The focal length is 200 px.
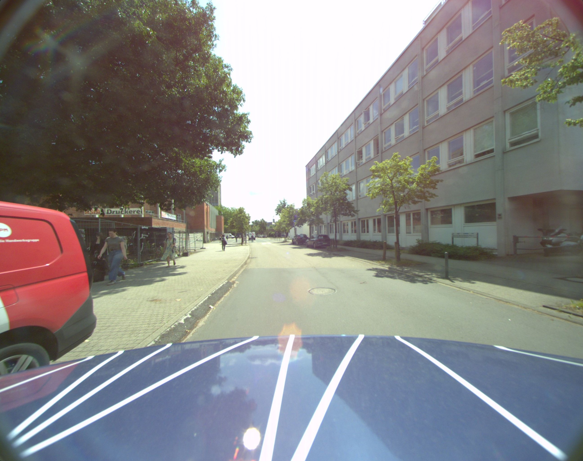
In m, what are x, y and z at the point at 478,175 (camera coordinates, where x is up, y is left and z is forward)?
(3.15, -10.26, 11.33)

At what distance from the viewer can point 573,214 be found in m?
11.2

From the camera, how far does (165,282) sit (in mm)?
6978

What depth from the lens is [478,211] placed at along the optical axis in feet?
38.1

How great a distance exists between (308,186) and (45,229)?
42284mm

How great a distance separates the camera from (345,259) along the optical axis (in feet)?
42.4

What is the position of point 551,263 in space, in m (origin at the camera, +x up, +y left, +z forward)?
(-1.25, -10.60, 8.37)

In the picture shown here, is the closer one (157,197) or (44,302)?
(44,302)

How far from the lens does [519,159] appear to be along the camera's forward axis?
9578 mm

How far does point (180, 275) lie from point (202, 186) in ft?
28.9

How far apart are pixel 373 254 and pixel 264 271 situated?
320 inches

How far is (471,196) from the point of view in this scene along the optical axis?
11655mm

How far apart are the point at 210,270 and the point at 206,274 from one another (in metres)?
1.11

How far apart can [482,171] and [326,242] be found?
12.6 meters

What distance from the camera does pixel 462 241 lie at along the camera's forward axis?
12.4 m

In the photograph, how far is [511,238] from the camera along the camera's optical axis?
1009 cm

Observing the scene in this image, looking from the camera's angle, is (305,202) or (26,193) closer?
(26,193)

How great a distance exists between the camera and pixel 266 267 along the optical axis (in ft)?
34.2

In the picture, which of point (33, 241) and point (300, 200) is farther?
point (300, 200)

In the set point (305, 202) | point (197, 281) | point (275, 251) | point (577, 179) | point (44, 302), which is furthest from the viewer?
point (305, 202)

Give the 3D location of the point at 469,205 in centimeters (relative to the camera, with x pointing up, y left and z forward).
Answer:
(160, -1034, 1200)

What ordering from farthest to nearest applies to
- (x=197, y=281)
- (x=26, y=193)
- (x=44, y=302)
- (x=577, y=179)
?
(x=26, y=193), (x=577, y=179), (x=197, y=281), (x=44, y=302)

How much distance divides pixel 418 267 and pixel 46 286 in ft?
34.5
